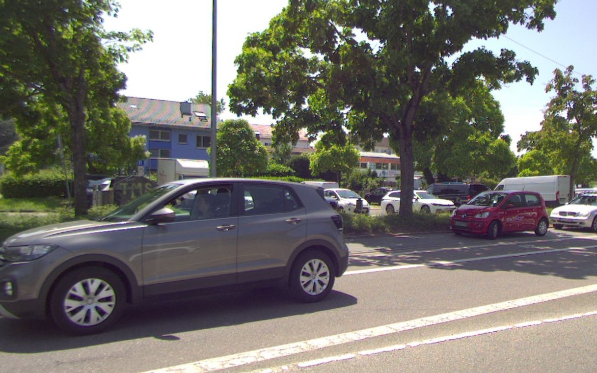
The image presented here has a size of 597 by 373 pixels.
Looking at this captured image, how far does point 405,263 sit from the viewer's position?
9.19m

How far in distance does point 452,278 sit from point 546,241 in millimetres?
6667

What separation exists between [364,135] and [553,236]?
7.71 meters

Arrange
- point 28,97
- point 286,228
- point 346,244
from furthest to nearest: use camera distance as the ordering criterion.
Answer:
point 28,97, point 346,244, point 286,228

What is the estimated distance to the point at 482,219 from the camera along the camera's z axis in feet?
46.8

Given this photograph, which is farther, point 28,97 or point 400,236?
point 28,97

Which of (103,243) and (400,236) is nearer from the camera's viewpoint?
(103,243)

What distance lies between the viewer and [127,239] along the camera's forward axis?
17.7ft

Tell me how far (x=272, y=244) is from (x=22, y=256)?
5.32 m

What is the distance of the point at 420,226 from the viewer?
51.7 feet

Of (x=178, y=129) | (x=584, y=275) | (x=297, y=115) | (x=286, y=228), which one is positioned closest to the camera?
(x=286, y=228)

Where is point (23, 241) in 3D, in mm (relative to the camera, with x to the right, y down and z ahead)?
(-4756, 927, 9003)

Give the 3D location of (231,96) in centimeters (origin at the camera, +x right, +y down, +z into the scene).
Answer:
(-191, -250, 1438)

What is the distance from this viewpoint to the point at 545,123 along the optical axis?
68.6ft

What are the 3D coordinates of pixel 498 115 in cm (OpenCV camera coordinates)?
(2088, -721, 4874)

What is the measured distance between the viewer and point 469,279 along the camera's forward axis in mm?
7356

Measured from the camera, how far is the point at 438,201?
25566 millimetres

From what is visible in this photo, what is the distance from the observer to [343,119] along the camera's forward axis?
19.4 meters

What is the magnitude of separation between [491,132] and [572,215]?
118 feet

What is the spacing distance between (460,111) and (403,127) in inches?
1292

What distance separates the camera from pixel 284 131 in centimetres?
2079

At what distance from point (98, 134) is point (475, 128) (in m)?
32.7
